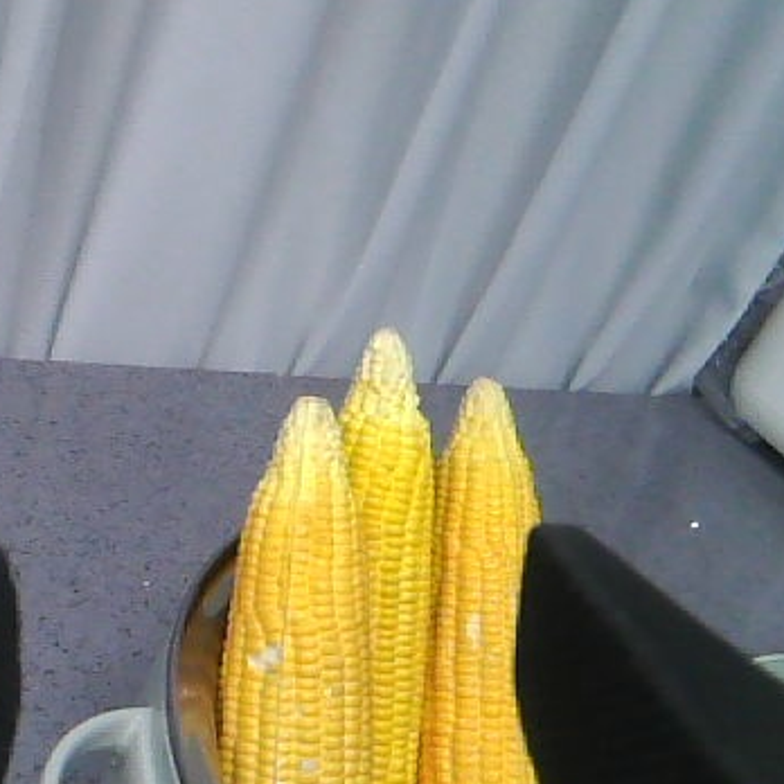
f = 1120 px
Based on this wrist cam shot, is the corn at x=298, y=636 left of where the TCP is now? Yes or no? no
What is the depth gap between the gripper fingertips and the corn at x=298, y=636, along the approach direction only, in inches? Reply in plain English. Along the tool axis, the corn at x=298, y=636 sits beyond the tool tip by 7.3 in.
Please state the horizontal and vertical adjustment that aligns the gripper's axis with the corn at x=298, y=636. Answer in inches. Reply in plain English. In the gripper's frame, pointing the fingers straight at the corn at x=298, y=636 calls for a shift of 0.5 in to the right and 5.6 in down.
